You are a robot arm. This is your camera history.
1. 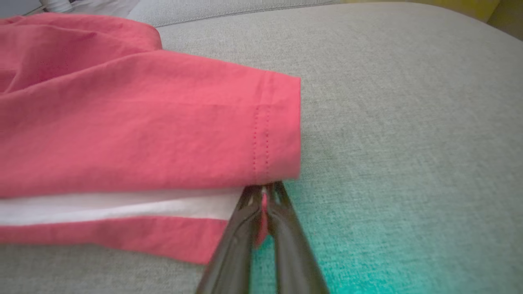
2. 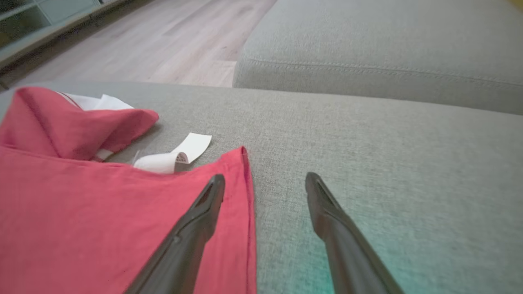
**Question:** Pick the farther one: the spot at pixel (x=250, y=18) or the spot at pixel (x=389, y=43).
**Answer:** the spot at pixel (x=250, y=18)

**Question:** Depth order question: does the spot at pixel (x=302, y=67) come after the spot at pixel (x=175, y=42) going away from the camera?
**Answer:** no

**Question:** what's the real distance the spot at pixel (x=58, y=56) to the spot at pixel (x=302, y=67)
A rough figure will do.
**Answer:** 216 centimeters

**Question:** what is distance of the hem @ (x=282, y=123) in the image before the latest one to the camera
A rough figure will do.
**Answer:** 9 centimeters

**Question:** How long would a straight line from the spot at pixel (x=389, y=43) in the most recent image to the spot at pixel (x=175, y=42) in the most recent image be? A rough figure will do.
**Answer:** 141 centimeters

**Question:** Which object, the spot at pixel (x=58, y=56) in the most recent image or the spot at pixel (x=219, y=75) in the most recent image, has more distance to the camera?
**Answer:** the spot at pixel (x=58, y=56) in the most recent image

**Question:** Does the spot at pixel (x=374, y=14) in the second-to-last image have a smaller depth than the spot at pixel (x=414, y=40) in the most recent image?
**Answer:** yes

